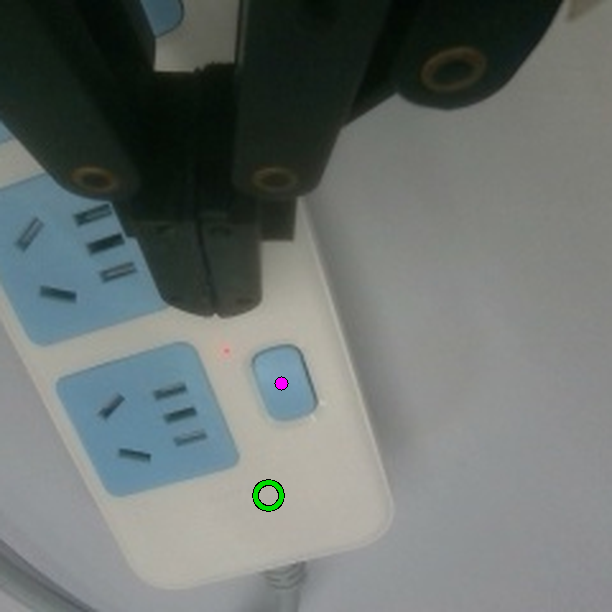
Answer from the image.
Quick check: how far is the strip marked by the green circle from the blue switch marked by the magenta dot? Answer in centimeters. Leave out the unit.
3
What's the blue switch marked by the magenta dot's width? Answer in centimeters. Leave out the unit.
1
